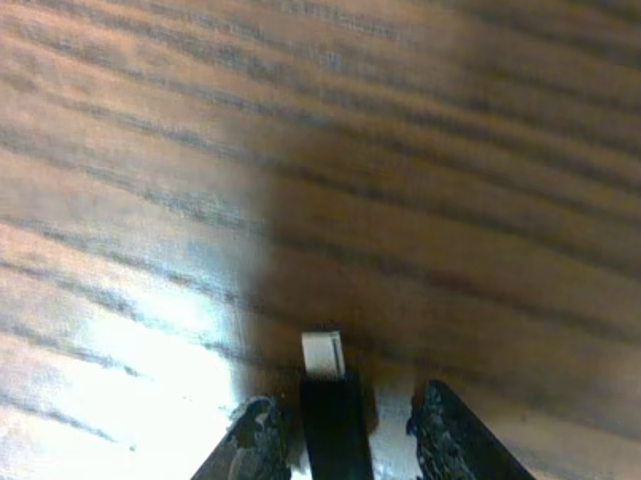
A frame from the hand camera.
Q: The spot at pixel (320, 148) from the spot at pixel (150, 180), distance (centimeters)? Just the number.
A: 3
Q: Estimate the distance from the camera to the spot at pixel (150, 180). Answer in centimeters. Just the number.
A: 9
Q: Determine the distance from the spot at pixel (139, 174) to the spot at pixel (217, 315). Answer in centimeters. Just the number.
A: 3
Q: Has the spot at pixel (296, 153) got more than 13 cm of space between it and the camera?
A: no
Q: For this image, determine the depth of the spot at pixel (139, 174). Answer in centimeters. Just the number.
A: 9
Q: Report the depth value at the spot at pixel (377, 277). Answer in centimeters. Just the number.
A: 9
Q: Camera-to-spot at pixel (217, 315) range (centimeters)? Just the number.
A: 9
